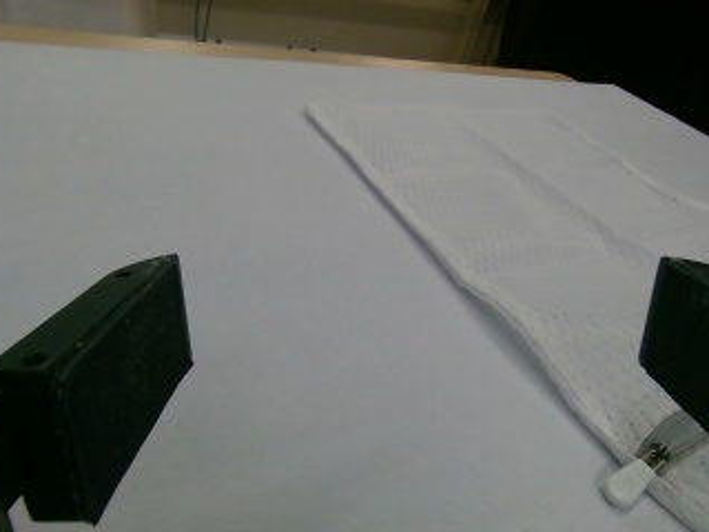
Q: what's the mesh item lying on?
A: it's lying on a white tabletop.
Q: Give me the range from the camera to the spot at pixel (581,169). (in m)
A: ~0.419 metres
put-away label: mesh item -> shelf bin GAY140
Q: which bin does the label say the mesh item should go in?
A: the label says it goes in shelf bin GAY140.
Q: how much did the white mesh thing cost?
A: can't tell from the photo
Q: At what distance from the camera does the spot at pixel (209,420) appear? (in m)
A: ~0.175 metres
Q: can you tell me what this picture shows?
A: a white mesh bag with a zipper lies flat on a white table, with two black gripper fingers at the sides of the view.
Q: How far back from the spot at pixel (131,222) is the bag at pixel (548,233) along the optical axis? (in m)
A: ~0.076 metres
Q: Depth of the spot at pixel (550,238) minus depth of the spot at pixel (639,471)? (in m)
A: ~0.127 metres
